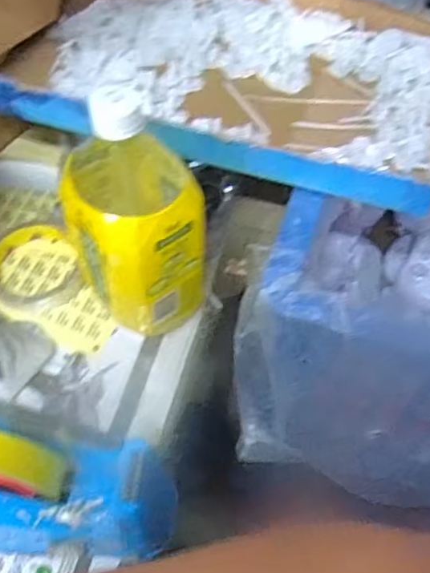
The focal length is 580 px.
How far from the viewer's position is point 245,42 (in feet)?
1.713

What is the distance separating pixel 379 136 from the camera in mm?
475

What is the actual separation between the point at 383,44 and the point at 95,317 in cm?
34.1

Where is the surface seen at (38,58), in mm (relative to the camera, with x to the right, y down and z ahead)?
(-152, -195, 518)

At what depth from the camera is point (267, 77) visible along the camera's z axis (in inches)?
19.88

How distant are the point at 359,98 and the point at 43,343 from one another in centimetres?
33.0

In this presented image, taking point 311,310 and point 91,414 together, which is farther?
point 91,414

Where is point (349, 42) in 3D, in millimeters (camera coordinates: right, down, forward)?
(115, -208, 532)

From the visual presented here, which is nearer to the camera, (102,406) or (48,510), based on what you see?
(48,510)

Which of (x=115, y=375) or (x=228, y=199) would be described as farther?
(x=228, y=199)

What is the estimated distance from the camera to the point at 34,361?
18.45 inches

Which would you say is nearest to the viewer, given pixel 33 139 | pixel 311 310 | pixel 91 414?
pixel 311 310

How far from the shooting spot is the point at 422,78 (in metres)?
0.508

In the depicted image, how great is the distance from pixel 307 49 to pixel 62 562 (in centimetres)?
45.8

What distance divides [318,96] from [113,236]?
0.722 feet

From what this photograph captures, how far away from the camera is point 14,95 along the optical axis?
45.4 cm

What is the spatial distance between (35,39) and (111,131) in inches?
8.69

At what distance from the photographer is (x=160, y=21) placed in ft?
1.734

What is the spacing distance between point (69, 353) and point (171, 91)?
0.229 m

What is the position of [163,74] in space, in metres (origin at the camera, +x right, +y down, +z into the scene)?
(-0.043, -0.173, 0.499)

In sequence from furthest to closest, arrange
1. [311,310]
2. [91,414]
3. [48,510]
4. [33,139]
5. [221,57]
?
1. [33,139]
2. [221,57]
3. [91,414]
4. [311,310]
5. [48,510]

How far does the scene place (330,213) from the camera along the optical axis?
62.2 centimetres

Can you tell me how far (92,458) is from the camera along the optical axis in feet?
1.186
